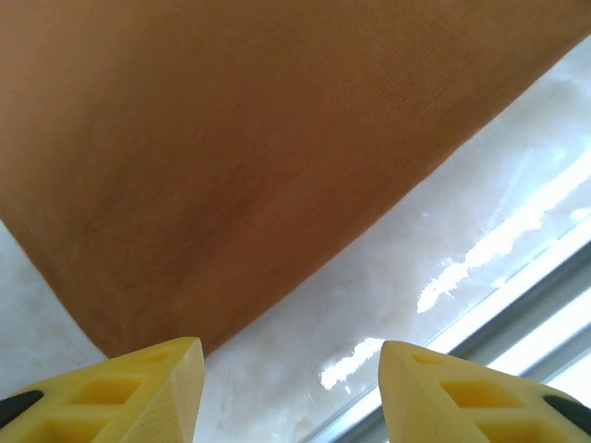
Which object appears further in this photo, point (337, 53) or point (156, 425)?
point (337, 53)

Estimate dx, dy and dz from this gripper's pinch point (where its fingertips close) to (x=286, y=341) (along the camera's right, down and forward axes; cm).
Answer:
(-0.2, 1.4, 5.5)

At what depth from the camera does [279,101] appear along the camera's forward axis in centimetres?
13.5

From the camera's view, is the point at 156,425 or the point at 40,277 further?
the point at 40,277

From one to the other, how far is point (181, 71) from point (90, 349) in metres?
0.129

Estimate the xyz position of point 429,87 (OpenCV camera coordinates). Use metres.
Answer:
(0.049, -0.048, 0.126)

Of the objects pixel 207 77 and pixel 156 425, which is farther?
pixel 207 77

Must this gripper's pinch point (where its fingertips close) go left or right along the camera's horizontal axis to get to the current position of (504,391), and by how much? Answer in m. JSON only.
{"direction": "right", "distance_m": 0.039}

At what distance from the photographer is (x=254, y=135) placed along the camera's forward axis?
13.7 cm

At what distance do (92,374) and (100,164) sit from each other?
0.102 meters

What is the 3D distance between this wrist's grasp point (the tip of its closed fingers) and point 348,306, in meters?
0.054

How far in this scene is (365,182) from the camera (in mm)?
132

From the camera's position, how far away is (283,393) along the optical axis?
151 mm

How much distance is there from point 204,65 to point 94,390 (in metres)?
0.115

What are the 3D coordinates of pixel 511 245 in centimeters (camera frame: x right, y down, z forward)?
(8.0, 0.7, 13.0)

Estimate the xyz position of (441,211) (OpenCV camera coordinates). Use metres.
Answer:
(0.056, -0.005, 0.134)

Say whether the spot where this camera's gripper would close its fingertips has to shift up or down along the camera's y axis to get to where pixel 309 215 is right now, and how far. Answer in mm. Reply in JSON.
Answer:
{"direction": "up", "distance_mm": 38}

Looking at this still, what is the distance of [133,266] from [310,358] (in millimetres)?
82

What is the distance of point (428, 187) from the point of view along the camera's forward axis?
13.4 cm

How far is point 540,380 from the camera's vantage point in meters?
0.128

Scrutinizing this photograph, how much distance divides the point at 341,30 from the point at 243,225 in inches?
3.12

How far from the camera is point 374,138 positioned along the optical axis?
0.427 feet

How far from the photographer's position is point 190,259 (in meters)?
0.145

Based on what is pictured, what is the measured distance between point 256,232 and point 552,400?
0.333 feet

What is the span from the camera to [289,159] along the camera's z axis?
136mm
